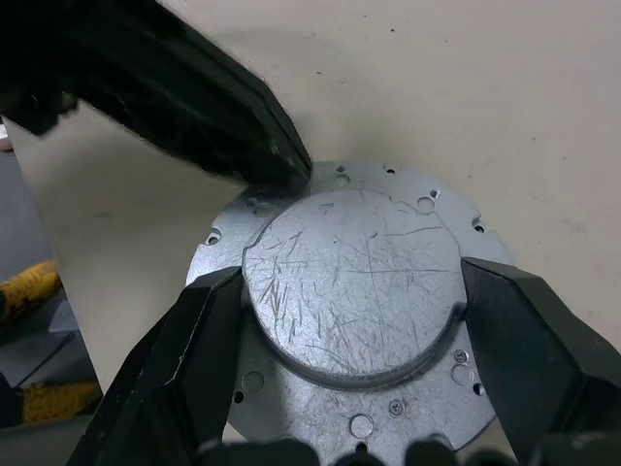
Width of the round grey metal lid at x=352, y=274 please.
Approx. 5.3 centimeters
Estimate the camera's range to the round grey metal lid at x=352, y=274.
Approx. 9.6 centimeters
